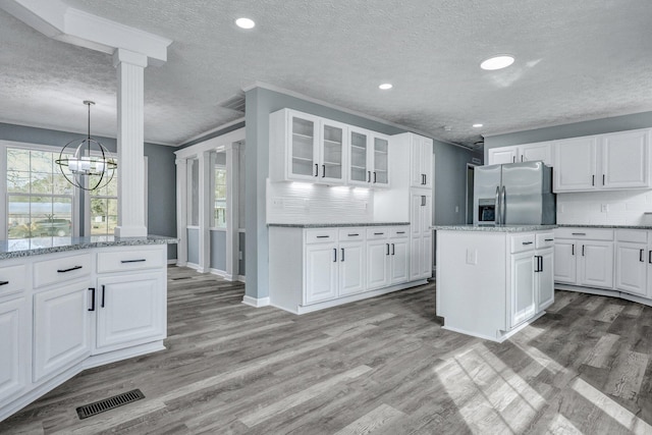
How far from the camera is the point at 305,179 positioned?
4355 mm

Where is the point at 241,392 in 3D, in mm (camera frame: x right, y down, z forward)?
(-484, 1010, 2154)

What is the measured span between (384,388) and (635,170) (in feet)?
15.5

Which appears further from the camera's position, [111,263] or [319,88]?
[319,88]

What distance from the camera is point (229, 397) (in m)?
2.10

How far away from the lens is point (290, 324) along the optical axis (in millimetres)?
3496

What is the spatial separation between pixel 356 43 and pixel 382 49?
0.88 feet

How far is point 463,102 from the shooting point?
4785 millimetres

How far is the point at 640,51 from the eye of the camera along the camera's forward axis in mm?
3277

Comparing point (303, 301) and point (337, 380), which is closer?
point (337, 380)

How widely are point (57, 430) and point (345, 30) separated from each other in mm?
3109

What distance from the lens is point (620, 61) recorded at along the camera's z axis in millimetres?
3492

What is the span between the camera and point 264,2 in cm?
258

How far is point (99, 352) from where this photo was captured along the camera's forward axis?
2.52m

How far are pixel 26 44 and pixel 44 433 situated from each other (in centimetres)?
317

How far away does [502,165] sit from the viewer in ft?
17.0

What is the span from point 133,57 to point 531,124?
18.0 ft

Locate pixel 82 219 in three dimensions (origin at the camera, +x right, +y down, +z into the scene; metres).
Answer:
(-4.21, 0.04, 6.45)

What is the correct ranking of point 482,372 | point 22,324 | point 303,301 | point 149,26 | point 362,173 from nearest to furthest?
1. point 22,324
2. point 482,372
3. point 149,26
4. point 303,301
5. point 362,173

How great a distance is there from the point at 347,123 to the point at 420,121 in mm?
1314

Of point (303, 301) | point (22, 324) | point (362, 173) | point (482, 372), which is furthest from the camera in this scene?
point (362, 173)

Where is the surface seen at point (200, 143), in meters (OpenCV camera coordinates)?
(-2.27, -1.34, 6.74)

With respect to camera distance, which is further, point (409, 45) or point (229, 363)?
point (409, 45)
